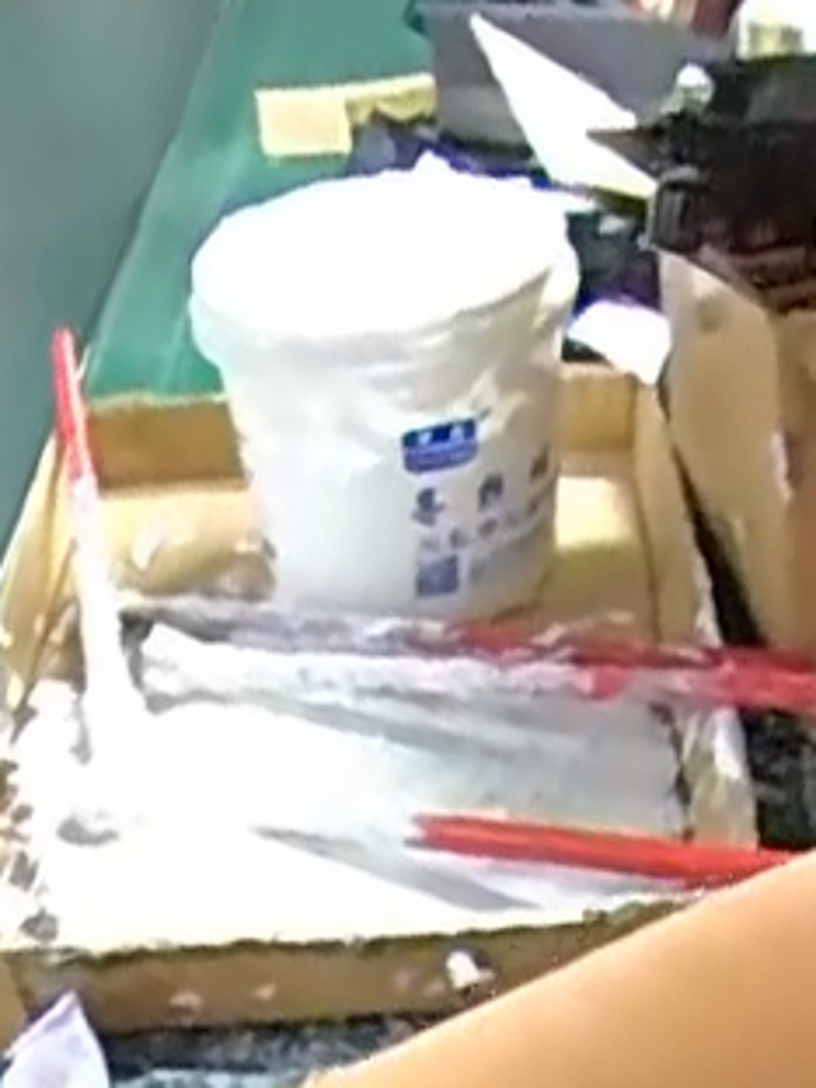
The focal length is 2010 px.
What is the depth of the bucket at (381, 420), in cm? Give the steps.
Endpoints: (399, 170), (399, 617)
True size ≈ 15.7 cm
Apparent size = 617 - 170 = 447 px
Depth = focal length * true size / apparent size = 2010 * 15.7 / 447 = 70.6 cm
